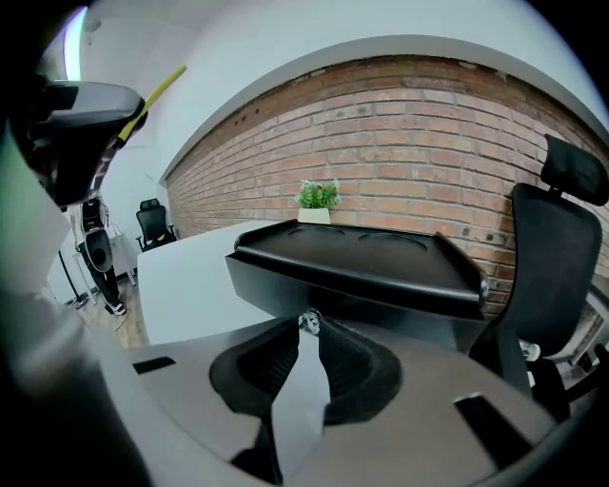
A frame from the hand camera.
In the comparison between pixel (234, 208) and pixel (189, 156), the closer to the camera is pixel (234, 208).
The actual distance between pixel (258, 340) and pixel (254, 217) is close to 89.4 centimeters.
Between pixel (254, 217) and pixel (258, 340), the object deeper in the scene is pixel (254, 217).
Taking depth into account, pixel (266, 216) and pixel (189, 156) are 142.9 centimeters apart.
